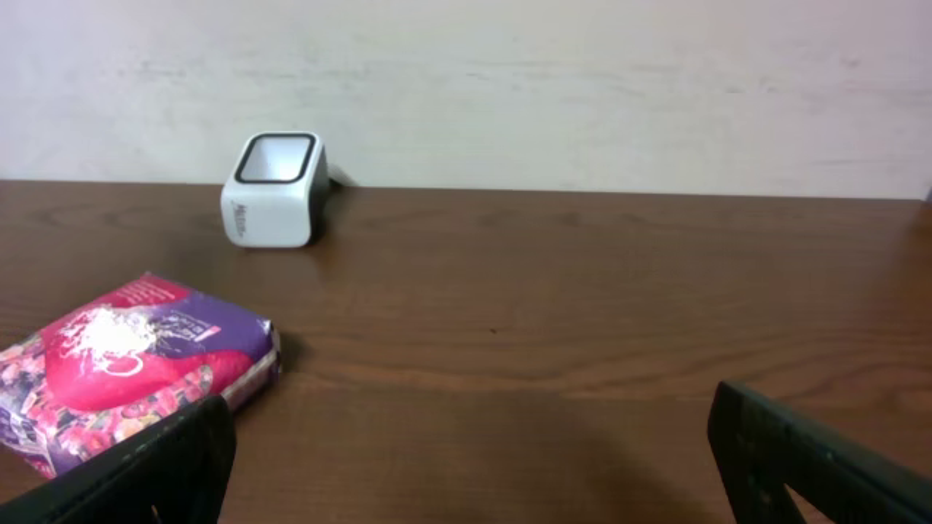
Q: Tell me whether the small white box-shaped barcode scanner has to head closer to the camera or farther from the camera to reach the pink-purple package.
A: closer
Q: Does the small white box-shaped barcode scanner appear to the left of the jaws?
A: Yes.
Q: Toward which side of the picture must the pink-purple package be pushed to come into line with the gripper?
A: right
